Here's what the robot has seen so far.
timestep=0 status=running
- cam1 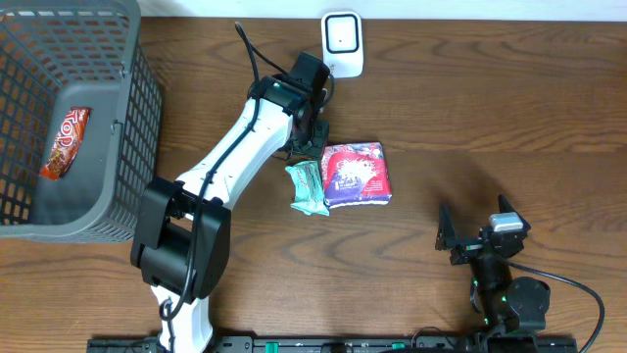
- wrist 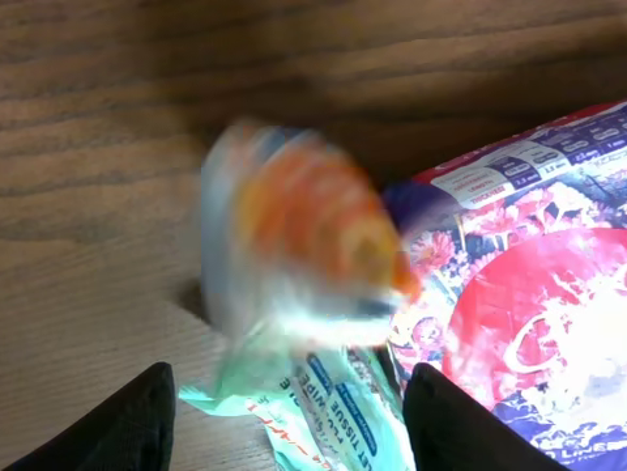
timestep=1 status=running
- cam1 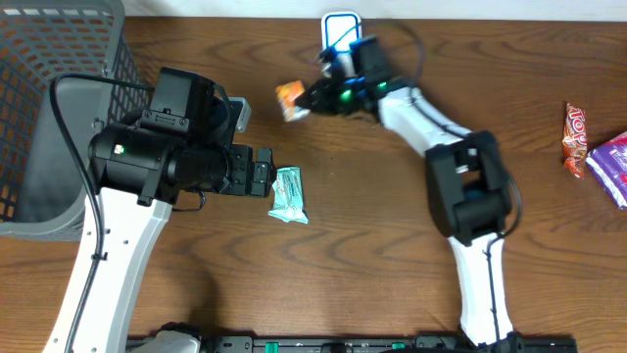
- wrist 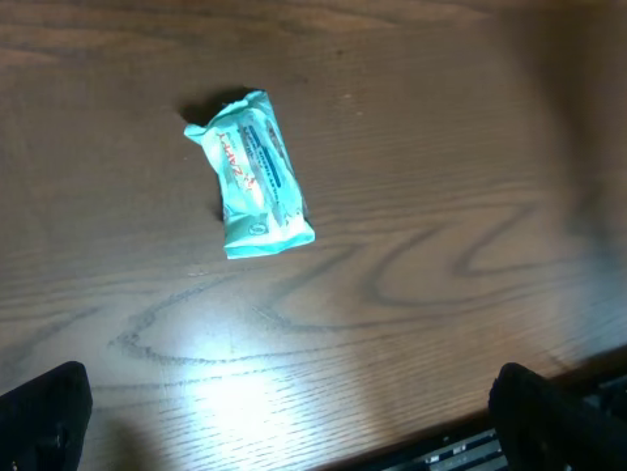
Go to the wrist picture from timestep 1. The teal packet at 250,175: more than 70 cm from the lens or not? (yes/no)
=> no
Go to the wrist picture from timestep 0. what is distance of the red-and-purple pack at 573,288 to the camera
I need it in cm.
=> 13.0 cm
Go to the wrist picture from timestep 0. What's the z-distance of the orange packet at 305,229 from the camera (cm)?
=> 14.6 cm
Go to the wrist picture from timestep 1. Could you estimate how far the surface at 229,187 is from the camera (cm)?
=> 30.7 cm
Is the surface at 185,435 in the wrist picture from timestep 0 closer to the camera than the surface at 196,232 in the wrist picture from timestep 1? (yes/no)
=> yes
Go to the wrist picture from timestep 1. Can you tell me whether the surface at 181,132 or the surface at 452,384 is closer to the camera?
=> the surface at 181,132
